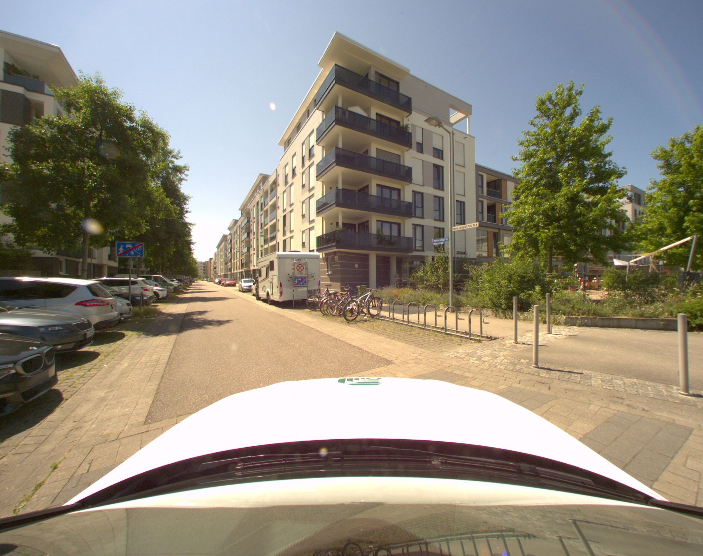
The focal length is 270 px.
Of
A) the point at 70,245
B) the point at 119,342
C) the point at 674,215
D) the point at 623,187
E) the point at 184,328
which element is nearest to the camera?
the point at 119,342

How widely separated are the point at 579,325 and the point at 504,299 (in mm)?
2129

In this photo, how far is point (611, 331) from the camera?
20.0 ft

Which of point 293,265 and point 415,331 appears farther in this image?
point 293,265

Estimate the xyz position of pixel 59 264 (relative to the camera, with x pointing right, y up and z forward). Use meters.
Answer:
(-22.74, 1.07, 21.32)

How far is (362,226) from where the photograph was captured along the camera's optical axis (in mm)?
25884

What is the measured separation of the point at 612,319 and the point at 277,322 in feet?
31.9

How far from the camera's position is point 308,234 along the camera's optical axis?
24.6 metres

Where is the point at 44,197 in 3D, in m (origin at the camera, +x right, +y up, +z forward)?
(-10.54, 2.75, 9.37)

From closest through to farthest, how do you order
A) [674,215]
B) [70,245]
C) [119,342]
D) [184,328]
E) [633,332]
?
[633,332] < [119,342] < [184,328] < [70,245] < [674,215]

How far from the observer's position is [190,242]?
22.5 meters

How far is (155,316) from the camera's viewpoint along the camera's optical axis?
38.0ft

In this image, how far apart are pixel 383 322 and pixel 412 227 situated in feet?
62.3

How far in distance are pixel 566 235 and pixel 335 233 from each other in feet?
50.0

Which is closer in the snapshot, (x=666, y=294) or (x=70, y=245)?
(x=666, y=294)

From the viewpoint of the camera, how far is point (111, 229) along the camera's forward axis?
37.7ft

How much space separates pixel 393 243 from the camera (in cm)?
2176

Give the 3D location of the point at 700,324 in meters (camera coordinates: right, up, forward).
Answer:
(9.19, -1.21, 6.91)

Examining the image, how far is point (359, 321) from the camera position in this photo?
28.0 ft

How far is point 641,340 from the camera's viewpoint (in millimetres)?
5370

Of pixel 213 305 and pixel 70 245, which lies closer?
pixel 70 245

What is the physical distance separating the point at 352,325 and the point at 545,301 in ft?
19.2

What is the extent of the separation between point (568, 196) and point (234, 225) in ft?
265
